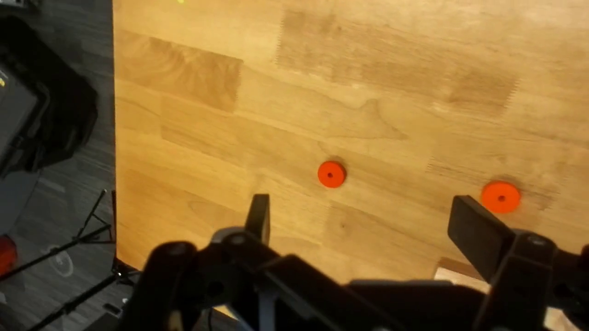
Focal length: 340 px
Estimate the camera's range to the table located at (382, 129). -> 411 mm
What depth would a depth sensor at the camera report for the disc located at (332, 174)? -> 443 mm
Tell me the distance between the disc located at (332, 174) and the table located at (382, 129). -> 85 mm
How far from the spot at pixel (491, 302) is the spot at pixel (62, 231)? -> 2452 mm
Determine whether the spot at pixel (127, 139) is positioned at a distance of less than 900 mm from the camera. -> Yes
Give the depth of the spot at pixel (62, 231) relative to the camera. -> 2025 mm
The spot at pixel (163, 240) further away than the spot at pixel (73, 111)? -> No
how far away is the spot at pixel (64, 230) from the camera in this shot -> 2015 mm
